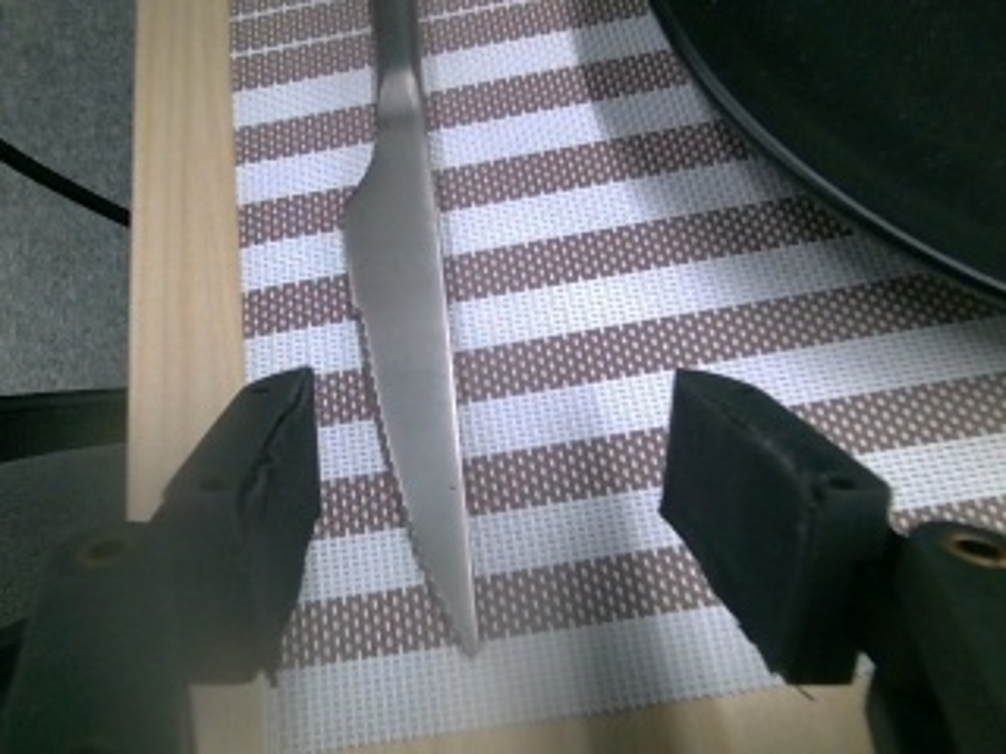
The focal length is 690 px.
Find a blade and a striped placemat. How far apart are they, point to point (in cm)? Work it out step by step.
Blade: at (391, 224), depth ≈ 15.4 cm
Striped placemat: at (649, 259), depth ≈ 14.6 cm
Difference in the image plane ≈ 5.6 cm
Depth difference = 15.4 − 14.6 = 0.8 cm
Total distance = √(difference in the image plane² + depth difference²) = √(5.6² + 0.8²) = 5.7 cm
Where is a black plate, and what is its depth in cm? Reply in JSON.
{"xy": [922, 102], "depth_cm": 14.2}
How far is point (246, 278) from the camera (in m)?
0.15
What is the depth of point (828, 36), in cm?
14.9
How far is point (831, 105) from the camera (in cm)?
14.0
